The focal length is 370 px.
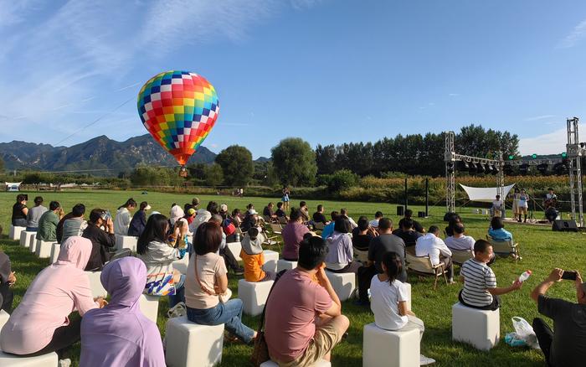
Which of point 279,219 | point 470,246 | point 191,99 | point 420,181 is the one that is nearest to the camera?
point 470,246

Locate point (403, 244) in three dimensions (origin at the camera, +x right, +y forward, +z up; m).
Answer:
(1.76, 5.87, -0.97)

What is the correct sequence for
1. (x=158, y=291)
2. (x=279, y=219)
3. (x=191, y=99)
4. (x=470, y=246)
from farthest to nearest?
1. (x=191, y=99)
2. (x=279, y=219)
3. (x=470, y=246)
4. (x=158, y=291)

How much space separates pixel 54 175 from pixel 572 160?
85.5 m

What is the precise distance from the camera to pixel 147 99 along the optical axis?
15.1 meters

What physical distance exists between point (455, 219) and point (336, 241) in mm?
3046

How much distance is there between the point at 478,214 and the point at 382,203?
1553cm

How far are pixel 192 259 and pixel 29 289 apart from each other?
143 cm

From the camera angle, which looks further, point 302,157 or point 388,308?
point 302,157

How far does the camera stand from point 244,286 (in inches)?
221

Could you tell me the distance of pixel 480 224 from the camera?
17.4 m

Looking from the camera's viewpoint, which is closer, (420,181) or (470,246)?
(470,246)

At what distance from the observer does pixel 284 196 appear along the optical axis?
27812 millimetres

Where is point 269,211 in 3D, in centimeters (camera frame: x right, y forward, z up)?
(-94, 1443, -110)

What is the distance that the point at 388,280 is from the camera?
12.3 feet

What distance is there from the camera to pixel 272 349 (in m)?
3.10

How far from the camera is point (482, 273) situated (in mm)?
4344

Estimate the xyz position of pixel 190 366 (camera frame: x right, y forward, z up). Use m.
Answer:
(-1.02, 3.65, -1.81)

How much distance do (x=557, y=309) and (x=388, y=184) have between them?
40.8 meters

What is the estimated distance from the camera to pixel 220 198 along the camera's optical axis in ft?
147

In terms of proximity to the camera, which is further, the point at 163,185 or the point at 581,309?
the point at 163,185

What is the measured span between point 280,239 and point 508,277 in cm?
685

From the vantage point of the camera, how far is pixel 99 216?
6.27 m
